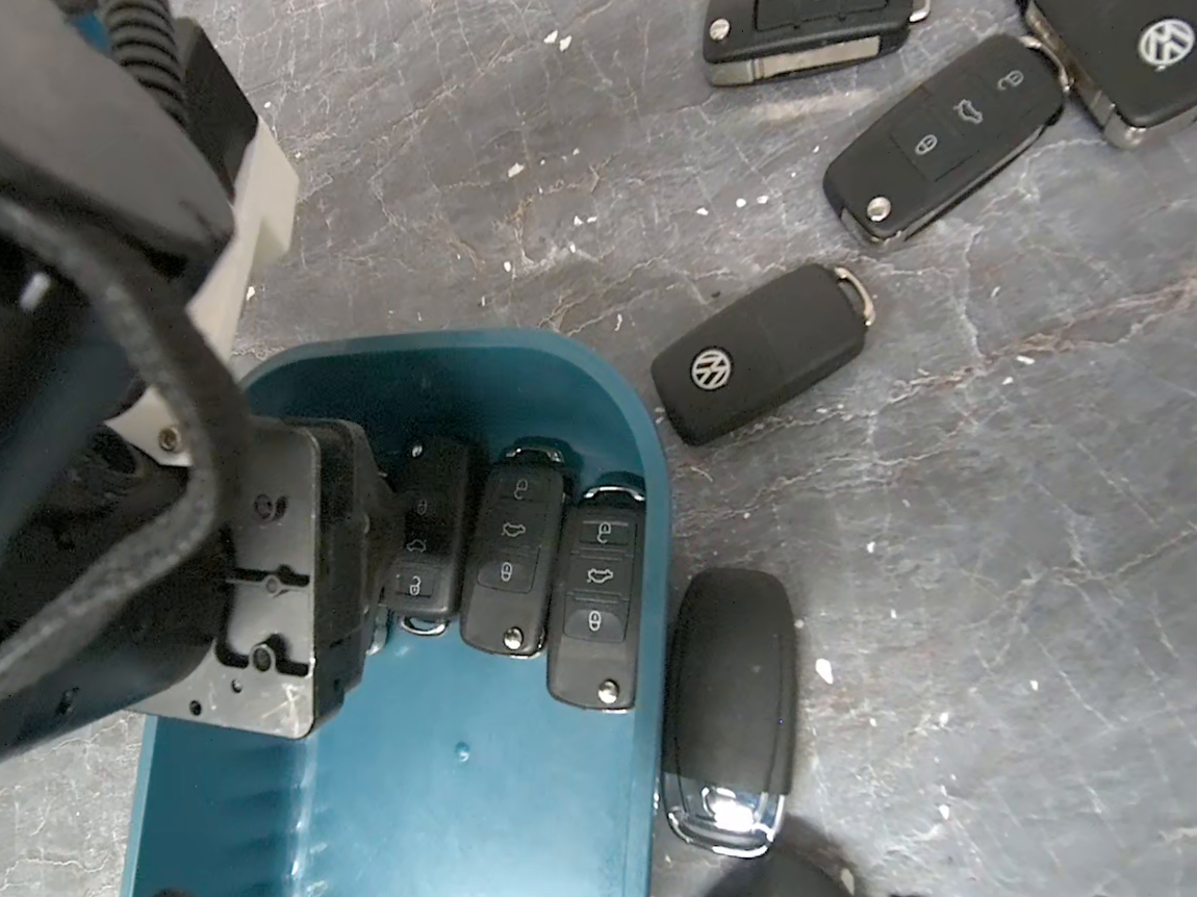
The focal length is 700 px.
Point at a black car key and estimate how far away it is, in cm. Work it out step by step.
Location: (783, 335)
Opposite edges: (735, 302), (792, 396)
Apparent span = √((792 - 735)² + (396 - 302)²) = 110 px
Actual span ≈ 3.5 cm
Depth = focal length · actual span / apparent span = 700 · 3.5 / 110 = 22.3 cm
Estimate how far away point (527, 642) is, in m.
0.232
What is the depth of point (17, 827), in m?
0.339
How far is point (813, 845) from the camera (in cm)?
21.1
